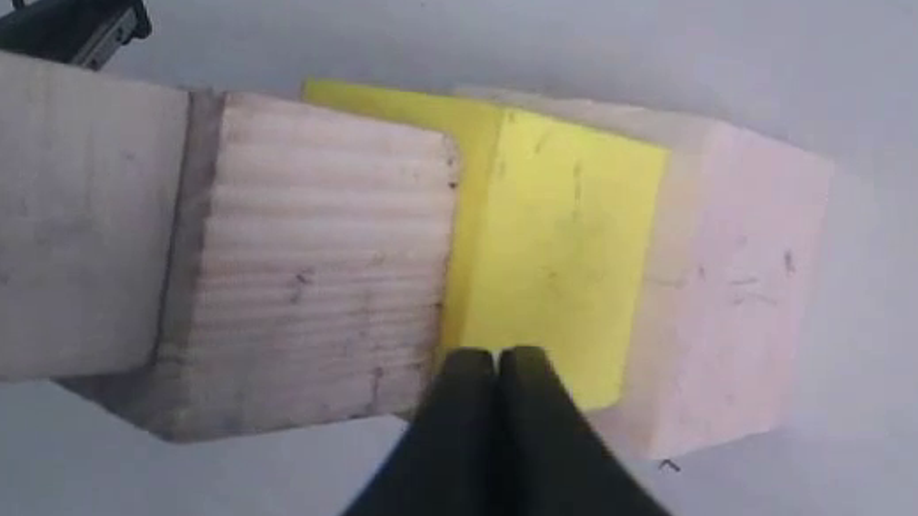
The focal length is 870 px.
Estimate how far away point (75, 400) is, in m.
0.529
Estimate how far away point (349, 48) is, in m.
0.404
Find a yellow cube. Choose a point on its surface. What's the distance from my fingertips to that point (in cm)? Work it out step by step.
Where the fingertips would meet: pixel (496, 414), depth: about 12.0 cm
Yellow cube: pixel (556, 200), depth: about 17.0 cm
Ahead = object depth - fingertip depth = 17.0 - 12.0 = 5.0 cm
Right of the fingertips: about 1.2 cm
Down from the fingertips: about -2.8 cm
Total distance = sqrt(ahead^2 + right^2 + down^2) = sqrt(5.0^2 + 1.2^2 + (-2.8)^2) = 5.9 cm
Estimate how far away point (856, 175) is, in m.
0.249
